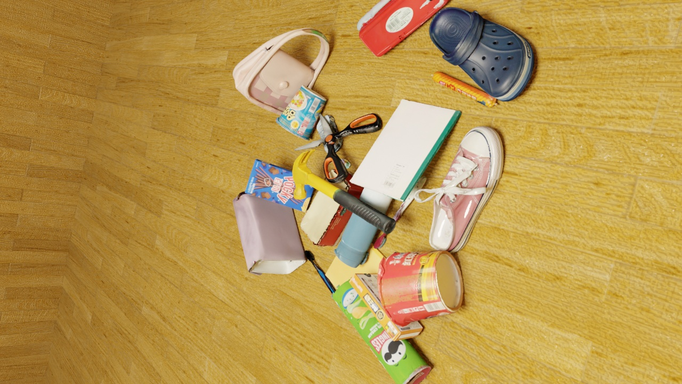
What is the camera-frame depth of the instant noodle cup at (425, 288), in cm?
87.5
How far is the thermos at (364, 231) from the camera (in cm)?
101.8
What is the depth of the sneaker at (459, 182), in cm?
86.3
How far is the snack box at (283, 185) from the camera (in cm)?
119.0
